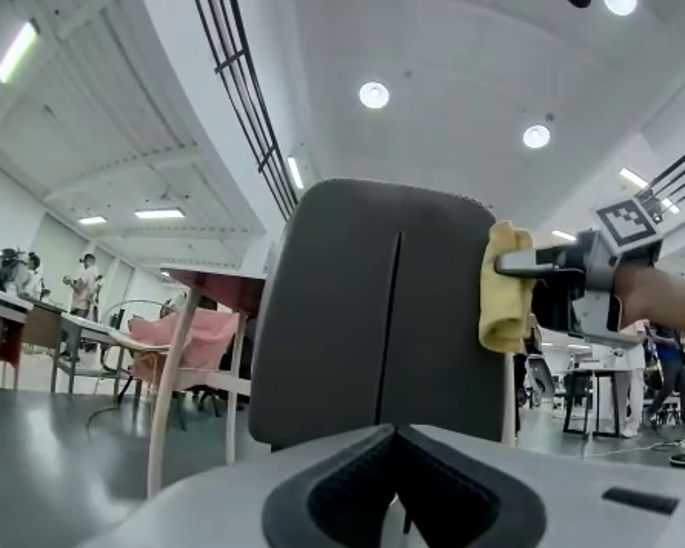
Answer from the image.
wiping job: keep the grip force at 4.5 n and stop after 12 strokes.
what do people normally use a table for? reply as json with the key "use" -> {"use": "putting things on and working at"}
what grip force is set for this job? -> the grip force is set to 4.5 n.
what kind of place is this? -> a big indoor workspace with tables
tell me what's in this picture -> a gripper with a square black and white marker on it holds a yellow cloth against the side of a dark grey padded panel, with tables and people in a big white room behind.
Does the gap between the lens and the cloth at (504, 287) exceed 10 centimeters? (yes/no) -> Yes
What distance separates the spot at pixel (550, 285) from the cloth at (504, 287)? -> 6.4 centimeters
